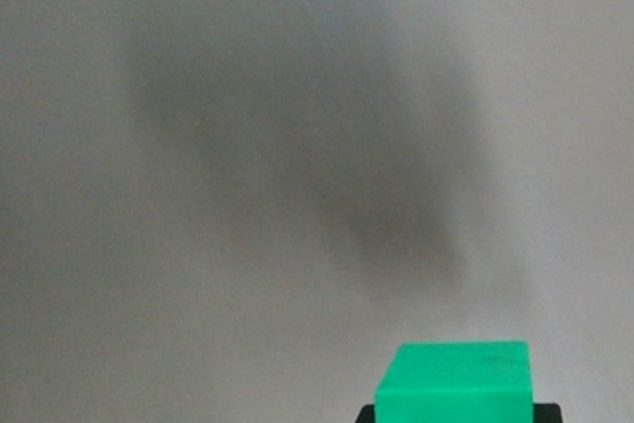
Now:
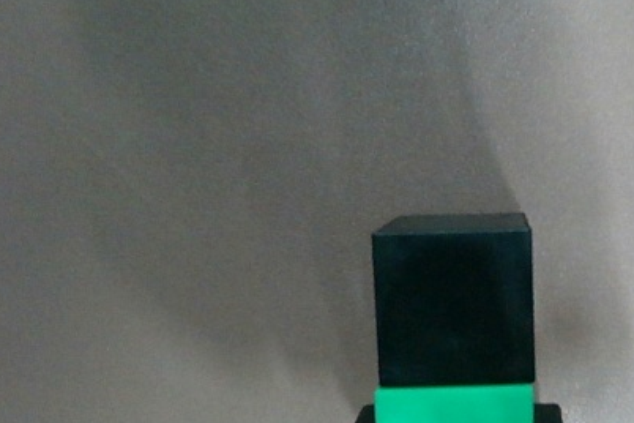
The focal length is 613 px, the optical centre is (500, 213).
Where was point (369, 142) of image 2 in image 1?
out of view
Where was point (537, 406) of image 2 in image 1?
on the gripper
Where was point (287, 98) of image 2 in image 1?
out of view
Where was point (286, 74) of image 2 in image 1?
out of view
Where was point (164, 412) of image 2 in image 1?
out of view
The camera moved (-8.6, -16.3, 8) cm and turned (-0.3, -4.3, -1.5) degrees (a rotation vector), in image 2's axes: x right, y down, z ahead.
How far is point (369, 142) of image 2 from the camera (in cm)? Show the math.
Match in image 1: out of view, so can't triangulate
Depth by eye ≈ 17.1 cm
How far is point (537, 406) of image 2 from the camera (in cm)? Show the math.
Match in image 1: it moves with the camera, so can't triangulate
Depth by eye ≈ 15.6 cm
